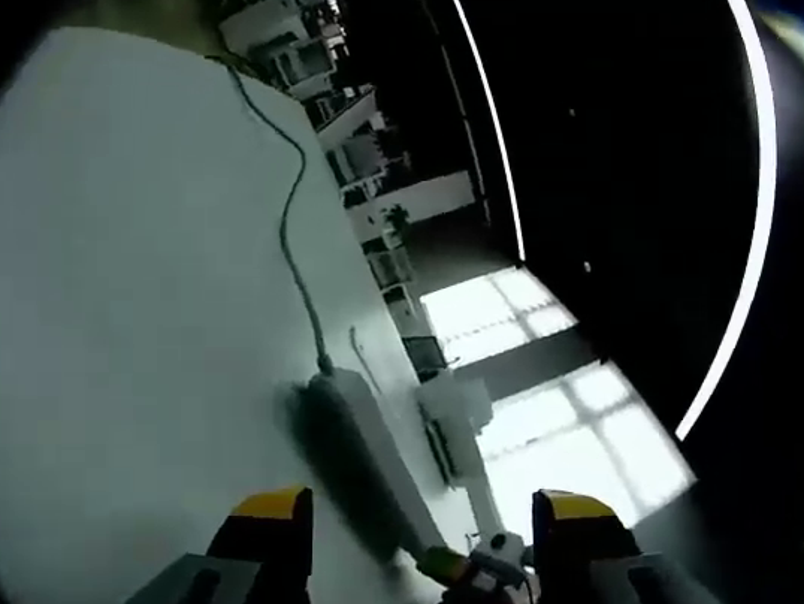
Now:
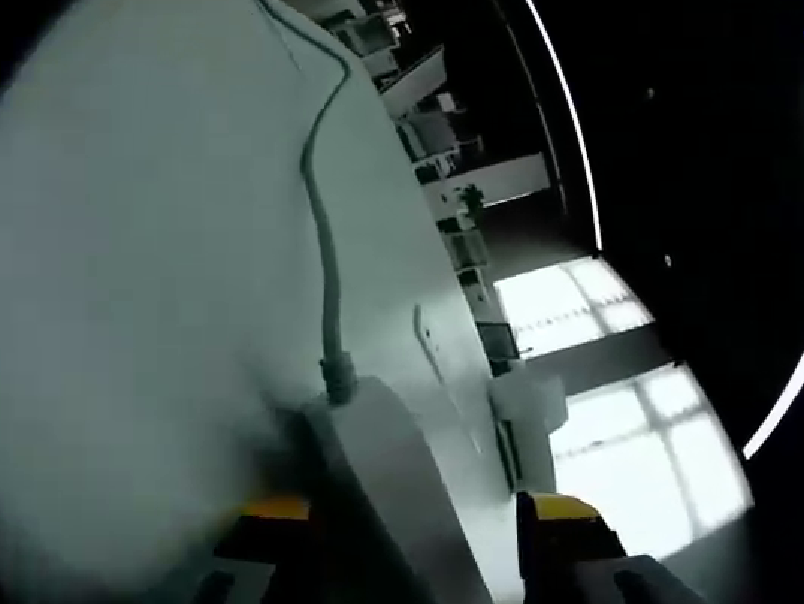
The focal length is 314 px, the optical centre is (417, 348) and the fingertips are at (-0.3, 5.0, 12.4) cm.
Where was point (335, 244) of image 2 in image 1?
[308, 291]
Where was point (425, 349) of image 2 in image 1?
[362, 360]
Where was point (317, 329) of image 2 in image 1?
[308, 340]
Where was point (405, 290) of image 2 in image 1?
[345, 317]
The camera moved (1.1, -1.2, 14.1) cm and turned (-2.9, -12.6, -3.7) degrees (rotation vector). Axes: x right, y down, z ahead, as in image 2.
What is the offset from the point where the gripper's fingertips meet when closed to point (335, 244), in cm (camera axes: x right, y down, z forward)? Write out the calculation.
Same point in image 1: (308, 291)
Lens distortion: too large to triangulate
Estimated depth ~ 20.7 cm
Right of the camera ~ -5.8 cm
Down from the camera ~ -7.3 cm
Offset = (right, down, depth) - fingertips = (-5.8, -7.3, 20.7) - (-0.3, 5.0, 12.4) = (-5.5, -12.3, 8.3) cm
Is that point where the fingertips would close? no
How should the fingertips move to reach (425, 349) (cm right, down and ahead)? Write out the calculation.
Same point in image 1: (362, 360)
Lens distortion: small
Without the rotation = (362, 360) rotated by (2.9, 12.6, 3.7) degrees = (431, 343)
Disparity in x = 431 - 425 = 6 px, too small to triangulate
Estimated depth ~ 35.7 cm
Right of the camera = (x - centre x) * depth / focal length = (425 - 417) * 35.7 / 314 = 0.9 cm
Down from the camera = (y - centre y) * depth / focal length = (349 - 348) * 35.7 / 314 = 0.1 cm
Offset = (right, down, depth) - fingertips = (0.9, 0.1, 35.7) - (-0.3, 5.0, 12.4) = (1.2, -4.9, 23.3) cm
Is that point where the fingertips would close? no
